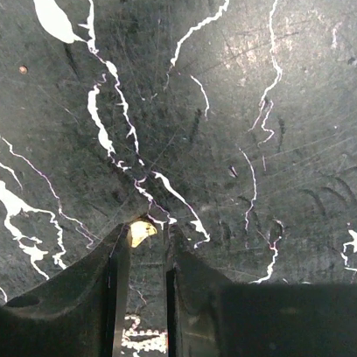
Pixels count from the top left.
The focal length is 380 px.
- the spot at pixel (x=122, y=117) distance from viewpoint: 0.137 metres
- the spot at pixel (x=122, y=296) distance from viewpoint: 0.138 metres
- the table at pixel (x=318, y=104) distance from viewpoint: 0.137 metres
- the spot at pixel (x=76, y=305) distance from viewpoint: 0.069 metres
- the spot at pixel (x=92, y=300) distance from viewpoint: 0.080 metres
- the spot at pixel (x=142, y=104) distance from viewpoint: 0.135 metres
